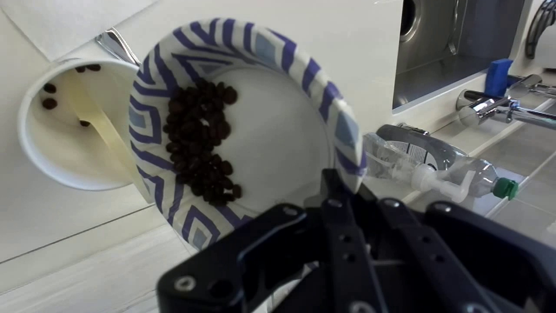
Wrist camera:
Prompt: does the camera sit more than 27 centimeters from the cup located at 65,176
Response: Nope.

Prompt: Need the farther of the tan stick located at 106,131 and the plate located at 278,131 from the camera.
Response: The tan stick.

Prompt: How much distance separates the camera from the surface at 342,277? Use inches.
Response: Roughly 3.1 inches.

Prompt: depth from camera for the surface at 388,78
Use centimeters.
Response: Roughly 55.3 centimeters.

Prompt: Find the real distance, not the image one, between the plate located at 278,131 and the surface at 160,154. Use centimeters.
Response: Roughly 7.7 centimeters.

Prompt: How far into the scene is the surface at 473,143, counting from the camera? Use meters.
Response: Roughly 0.663 meters.

